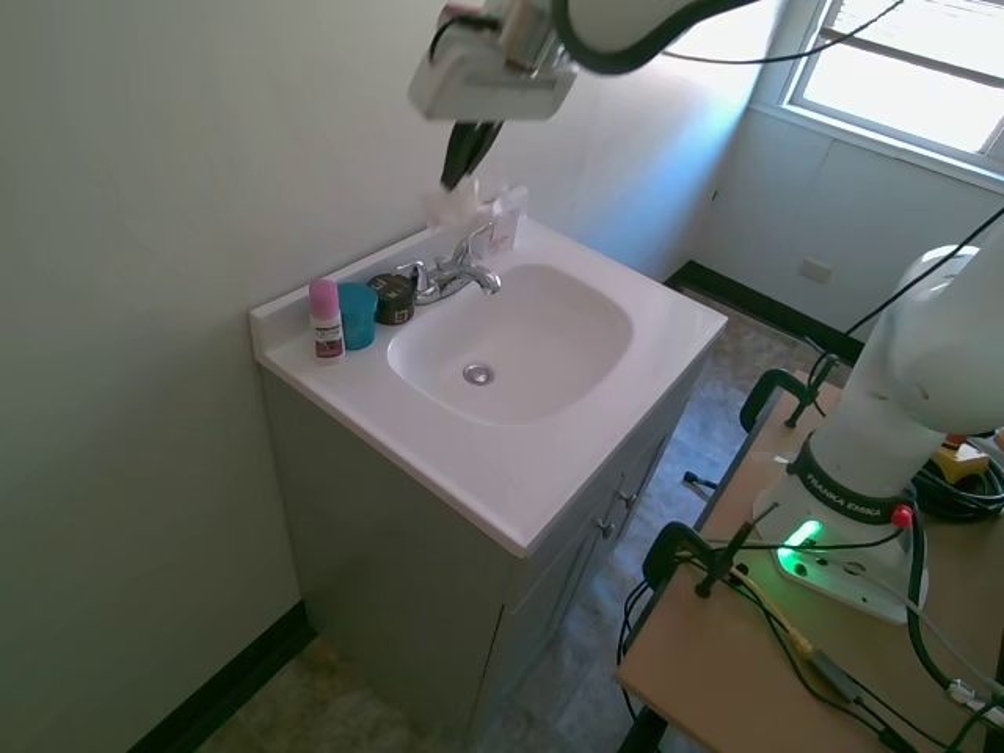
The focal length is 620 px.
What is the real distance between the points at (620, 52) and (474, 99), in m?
0.190
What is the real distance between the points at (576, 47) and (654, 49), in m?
0.061
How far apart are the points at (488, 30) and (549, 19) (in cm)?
5.8
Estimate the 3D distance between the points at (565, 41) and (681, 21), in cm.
9.3
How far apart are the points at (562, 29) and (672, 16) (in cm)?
8.7
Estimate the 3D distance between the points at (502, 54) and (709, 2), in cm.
21.6
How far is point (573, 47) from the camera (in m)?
0.493
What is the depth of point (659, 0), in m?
0.445
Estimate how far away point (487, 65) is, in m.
0.594
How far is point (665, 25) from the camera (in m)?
0.455
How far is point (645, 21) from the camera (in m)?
0.454
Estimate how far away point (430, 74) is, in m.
0.577
